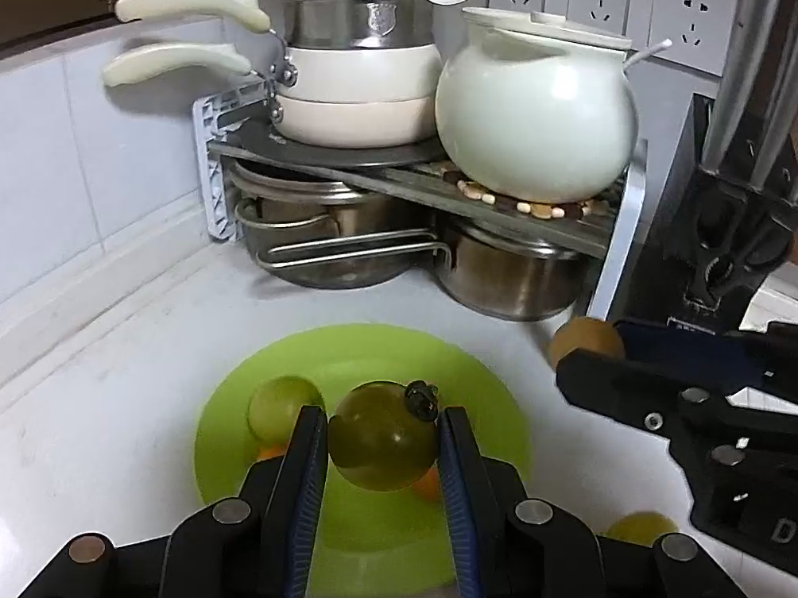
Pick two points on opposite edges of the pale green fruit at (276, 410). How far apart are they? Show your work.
Real span: about 5.1 cm
Edge pixels: (253, 436), (307, 378)
Span in the image = sqrt((307 - 253)^2 + (436 - 378)^2) = 79 px
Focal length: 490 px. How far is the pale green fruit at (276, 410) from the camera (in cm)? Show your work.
Distance from the camera = focal length * real span / span in the image = 490 * 5.1 / 79 = 31.6 cm
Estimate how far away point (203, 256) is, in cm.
50.9
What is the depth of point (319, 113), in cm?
38.6
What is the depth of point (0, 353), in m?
0.329
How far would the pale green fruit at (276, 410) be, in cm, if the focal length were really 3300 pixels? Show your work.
Distance from the camera = focal length * real span / span in the image = 3300 * 5.1 / 79 = 213.0 cm
